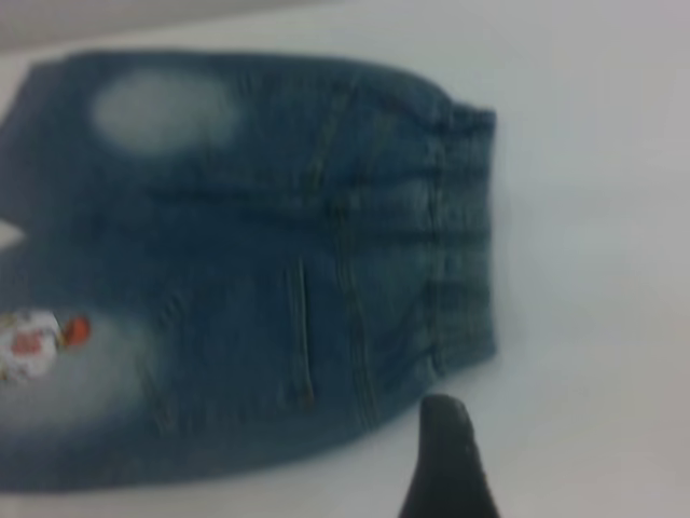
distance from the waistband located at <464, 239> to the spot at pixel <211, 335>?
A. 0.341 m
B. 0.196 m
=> B
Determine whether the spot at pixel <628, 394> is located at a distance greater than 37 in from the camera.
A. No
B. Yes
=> A
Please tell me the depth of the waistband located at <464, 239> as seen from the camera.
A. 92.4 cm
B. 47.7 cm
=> B
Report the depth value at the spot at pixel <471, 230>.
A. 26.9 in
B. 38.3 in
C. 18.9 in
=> C
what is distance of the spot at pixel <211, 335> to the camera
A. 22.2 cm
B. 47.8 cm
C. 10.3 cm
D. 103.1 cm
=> B
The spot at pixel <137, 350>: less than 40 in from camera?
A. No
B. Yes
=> B
